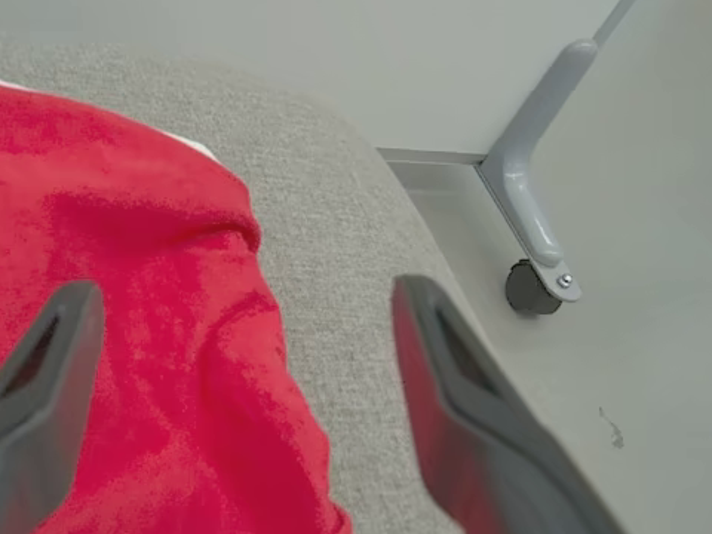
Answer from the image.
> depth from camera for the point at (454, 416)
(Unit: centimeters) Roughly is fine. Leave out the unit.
9
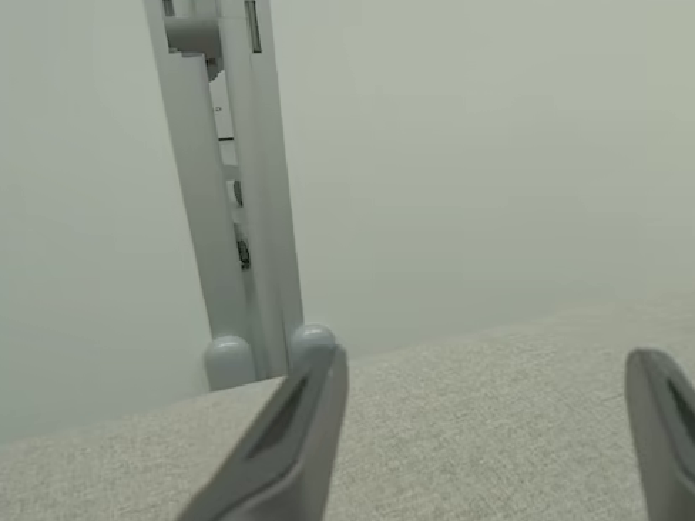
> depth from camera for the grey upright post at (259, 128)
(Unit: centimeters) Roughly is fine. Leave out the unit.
56
